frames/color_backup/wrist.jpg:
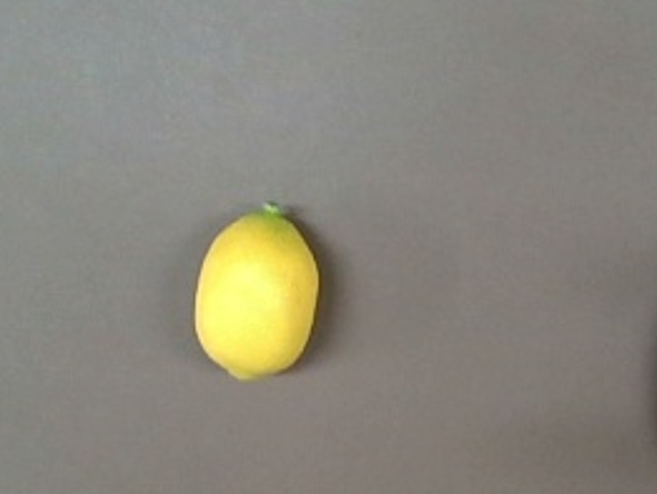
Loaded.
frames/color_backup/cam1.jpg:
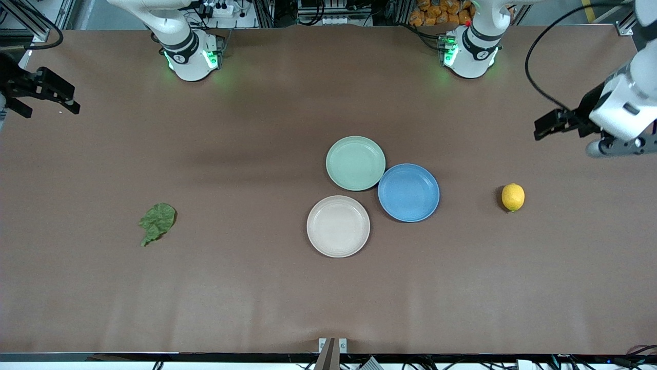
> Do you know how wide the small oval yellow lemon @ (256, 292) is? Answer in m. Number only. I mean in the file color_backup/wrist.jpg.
0.062
